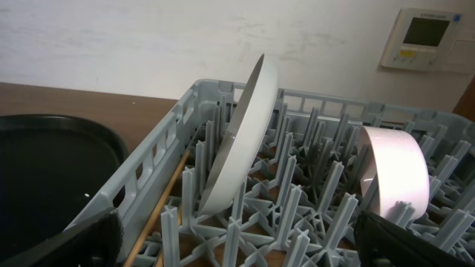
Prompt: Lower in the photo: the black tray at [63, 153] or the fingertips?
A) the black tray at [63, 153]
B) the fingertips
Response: B

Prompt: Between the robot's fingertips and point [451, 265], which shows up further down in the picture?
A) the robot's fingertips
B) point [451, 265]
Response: B

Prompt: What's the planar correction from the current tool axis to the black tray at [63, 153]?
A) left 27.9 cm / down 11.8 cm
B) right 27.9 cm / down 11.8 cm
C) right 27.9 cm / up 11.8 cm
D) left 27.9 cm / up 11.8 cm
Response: A

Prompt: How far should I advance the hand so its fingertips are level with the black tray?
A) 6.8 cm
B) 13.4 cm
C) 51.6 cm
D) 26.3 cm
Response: D

